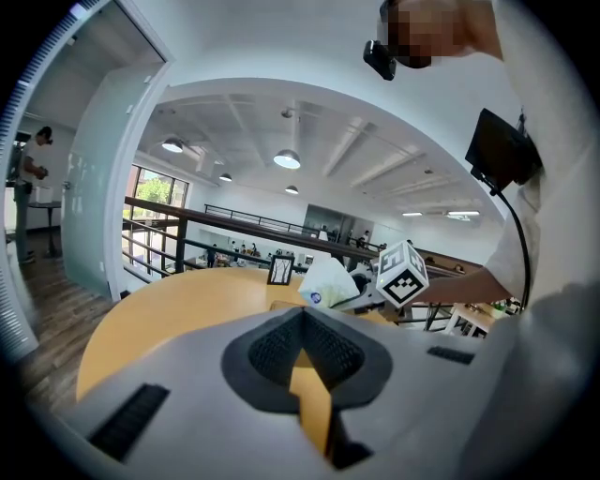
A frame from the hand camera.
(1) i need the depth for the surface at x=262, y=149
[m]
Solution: 3.84 m.
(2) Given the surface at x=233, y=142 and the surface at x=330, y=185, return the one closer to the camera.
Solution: The surface at x=233, y=142.
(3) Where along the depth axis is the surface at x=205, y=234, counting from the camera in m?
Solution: 4.85 m.
